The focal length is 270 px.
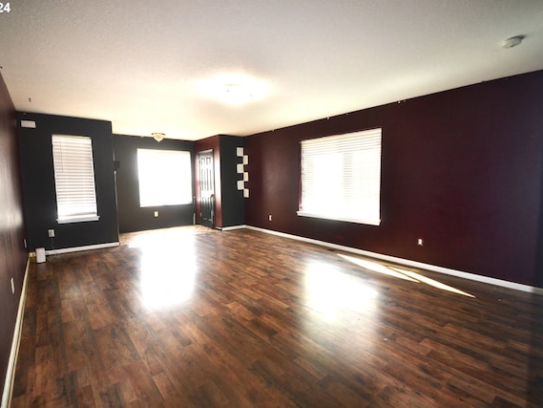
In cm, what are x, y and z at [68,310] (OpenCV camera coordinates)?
(-215, 112, 284)

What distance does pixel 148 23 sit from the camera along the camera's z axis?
204 centimetres

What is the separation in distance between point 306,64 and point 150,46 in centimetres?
149

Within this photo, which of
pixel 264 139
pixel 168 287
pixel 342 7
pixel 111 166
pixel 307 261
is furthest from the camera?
pixel 264 139

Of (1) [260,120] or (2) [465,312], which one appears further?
(1) [260,120]

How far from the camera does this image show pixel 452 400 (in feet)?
5.43

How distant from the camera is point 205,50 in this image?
8.04 ft

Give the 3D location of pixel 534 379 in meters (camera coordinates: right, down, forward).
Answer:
(1.79, 1.19, 1.81)

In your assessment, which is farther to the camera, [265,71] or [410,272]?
[410,272]

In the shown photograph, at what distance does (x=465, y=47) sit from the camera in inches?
96.7

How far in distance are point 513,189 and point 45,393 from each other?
478 centimetres

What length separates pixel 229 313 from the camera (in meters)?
2.72

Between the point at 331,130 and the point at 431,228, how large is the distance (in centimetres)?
247

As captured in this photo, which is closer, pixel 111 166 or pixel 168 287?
pixel 168 287

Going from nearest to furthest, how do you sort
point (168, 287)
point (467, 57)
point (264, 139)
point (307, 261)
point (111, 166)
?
point (467, 57) < point (168, 287) < point (307, 261) < point (111, 166) < point (264, 139)

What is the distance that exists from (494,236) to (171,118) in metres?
5.36

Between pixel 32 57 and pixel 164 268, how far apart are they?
290 cm

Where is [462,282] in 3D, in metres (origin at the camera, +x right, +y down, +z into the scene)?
(2.47, 1.01, 3.46)

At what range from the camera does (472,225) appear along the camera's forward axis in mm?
3491

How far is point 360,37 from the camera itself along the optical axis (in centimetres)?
227

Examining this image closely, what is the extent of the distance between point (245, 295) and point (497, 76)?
3927 millimetres

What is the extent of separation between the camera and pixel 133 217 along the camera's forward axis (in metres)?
7.22

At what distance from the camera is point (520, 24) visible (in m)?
2.10
